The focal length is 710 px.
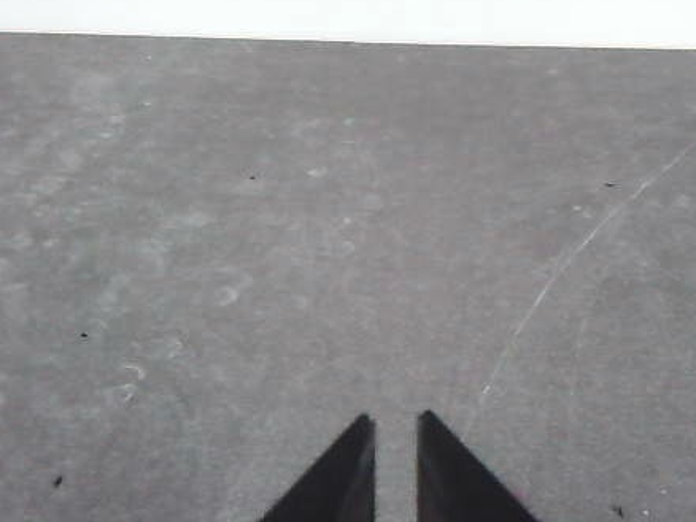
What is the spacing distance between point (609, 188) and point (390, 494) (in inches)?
10.88

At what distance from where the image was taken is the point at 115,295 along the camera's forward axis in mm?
351

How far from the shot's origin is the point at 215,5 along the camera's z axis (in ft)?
2.207

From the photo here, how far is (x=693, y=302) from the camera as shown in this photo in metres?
0.344

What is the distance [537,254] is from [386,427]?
0.151 meters

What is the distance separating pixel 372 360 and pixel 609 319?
0.380 ft

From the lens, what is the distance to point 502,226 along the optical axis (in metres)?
0.405

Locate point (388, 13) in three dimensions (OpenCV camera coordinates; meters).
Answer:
(0.038, -0.229, 0.664)

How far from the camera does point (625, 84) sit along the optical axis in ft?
1.971

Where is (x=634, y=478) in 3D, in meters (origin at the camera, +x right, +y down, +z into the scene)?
(0.104, 0.079, 0.255)

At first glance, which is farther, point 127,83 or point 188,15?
point 188,15

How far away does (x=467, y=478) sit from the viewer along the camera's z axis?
95 millimetres

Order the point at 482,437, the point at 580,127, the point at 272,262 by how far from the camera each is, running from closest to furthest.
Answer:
the point at 482,437
the point at 272,262
the point at 580,127

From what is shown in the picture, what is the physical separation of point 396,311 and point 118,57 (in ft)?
1.418

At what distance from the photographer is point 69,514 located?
0.248 metres

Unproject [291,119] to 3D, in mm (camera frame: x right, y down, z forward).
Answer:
(-42, -105, 535)

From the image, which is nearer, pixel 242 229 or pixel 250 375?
pixel 250 375

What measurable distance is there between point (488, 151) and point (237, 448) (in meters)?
0.297

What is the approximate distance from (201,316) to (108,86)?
1.058ft

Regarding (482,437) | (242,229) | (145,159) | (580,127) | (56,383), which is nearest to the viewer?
(482,437)

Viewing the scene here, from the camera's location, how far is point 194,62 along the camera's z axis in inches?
25.11

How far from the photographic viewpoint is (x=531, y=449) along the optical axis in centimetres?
26.7

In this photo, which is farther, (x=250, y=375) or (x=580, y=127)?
(x=580, y=127)
